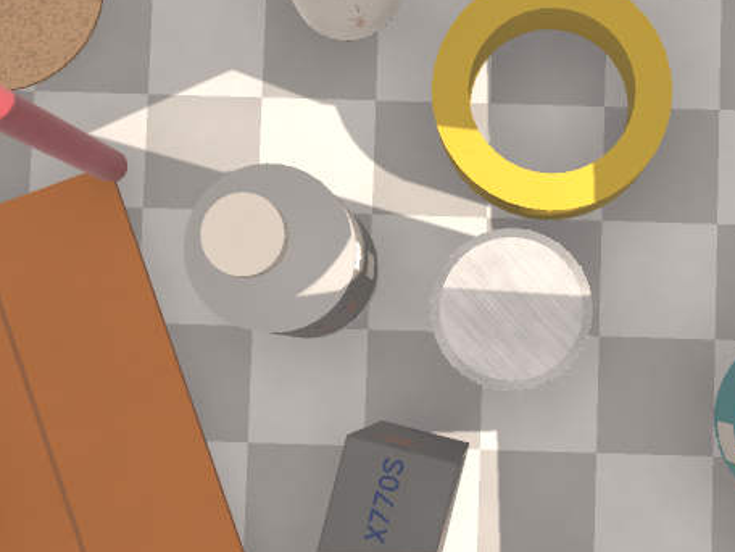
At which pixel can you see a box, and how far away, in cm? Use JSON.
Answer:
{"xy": [384, 526], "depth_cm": 61.1}

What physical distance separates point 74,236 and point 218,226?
22.5 centimetres

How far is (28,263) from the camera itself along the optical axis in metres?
0.801

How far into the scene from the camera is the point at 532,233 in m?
0.670

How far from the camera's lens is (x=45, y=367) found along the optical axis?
798 millimetres

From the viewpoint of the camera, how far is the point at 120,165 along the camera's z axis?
2.596 ft

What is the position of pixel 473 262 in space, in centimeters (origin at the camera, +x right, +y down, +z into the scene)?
(4.3, -0.6, 66.8)

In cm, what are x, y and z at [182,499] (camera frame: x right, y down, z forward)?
(-8.7, 10.5, 78.9)

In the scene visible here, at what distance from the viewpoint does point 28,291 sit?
80.1cm

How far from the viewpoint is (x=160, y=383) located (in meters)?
0.793

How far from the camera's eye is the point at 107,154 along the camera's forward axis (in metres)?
0.766

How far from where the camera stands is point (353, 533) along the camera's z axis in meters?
0.612
